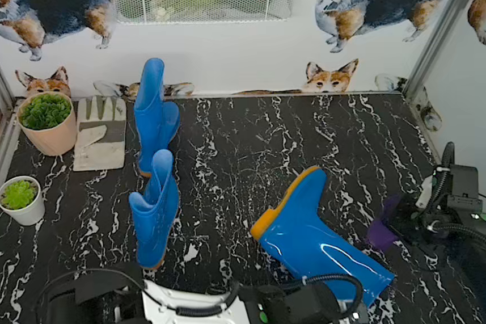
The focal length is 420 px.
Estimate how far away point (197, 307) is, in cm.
52.3
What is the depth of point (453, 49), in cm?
112.4
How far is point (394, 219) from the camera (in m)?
0.755
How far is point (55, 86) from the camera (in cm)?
124.4
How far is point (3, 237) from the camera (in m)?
0.968
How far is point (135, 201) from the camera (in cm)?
71.8
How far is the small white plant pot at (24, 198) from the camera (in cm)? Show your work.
Edges: (8, 213), (39, 182)
Real size ≈ 9.1 cm
Size in pixels = √((39 - 8)² + (213 - 182)²) = 44 px
Distance from the camera = focal length × real size / size in pixels = 420 × 9.1 / 44 = 86.9 cm
